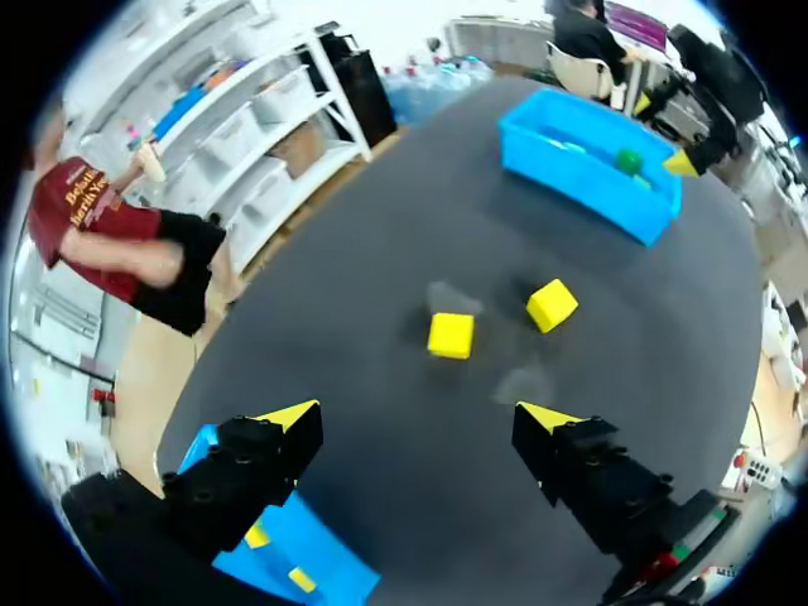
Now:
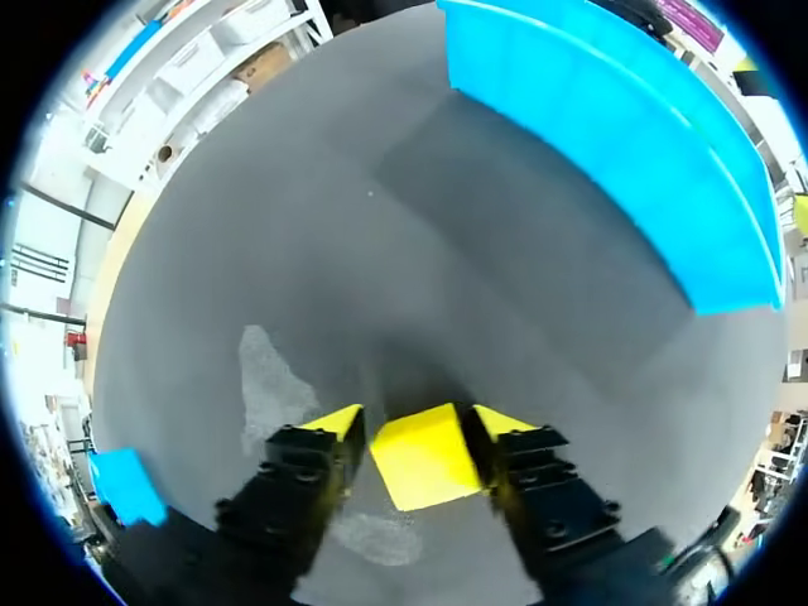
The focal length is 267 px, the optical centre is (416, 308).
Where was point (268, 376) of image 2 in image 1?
[451, 303]
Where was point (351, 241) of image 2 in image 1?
[482, 239]
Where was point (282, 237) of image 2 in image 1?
[443, 241]
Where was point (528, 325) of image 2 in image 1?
[564, 260]
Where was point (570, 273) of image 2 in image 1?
[575, 239]
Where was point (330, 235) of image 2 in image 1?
[471, 237]
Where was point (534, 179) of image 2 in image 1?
[551, 206]
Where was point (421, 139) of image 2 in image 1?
[497, 195]
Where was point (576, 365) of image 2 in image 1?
[590, 273]
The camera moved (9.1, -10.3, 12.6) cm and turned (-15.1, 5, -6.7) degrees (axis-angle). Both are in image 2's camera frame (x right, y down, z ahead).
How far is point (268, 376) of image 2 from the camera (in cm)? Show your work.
In image 1: (451, 303)
Lens distortion: too large to triangulate
Depth: about 11.8 cm
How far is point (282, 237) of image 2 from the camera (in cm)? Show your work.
In image 1: (443, 241)
Lens distortion: too large to triangulate
Depth: about 12.8 cm
